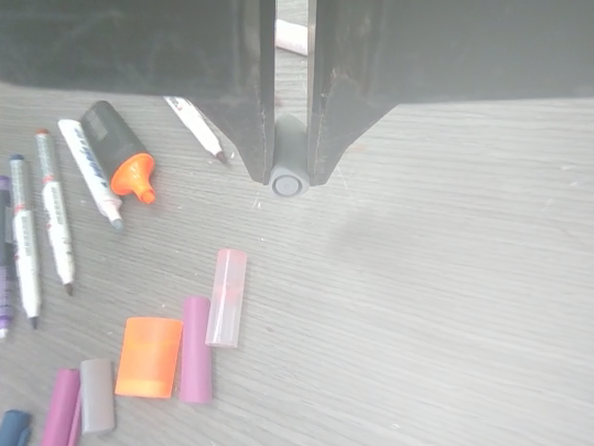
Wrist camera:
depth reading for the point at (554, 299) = 131mm
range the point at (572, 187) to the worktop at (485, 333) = 56mm
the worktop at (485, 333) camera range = 136mm
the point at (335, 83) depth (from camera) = 65mm
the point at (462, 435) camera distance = 128mm
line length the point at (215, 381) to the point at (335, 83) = 139mm
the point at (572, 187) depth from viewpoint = 141mm
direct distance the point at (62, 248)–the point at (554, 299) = 229mm
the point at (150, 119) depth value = 251mm
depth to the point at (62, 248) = 230mm
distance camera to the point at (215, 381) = 170mm
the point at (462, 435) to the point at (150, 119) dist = 220mm
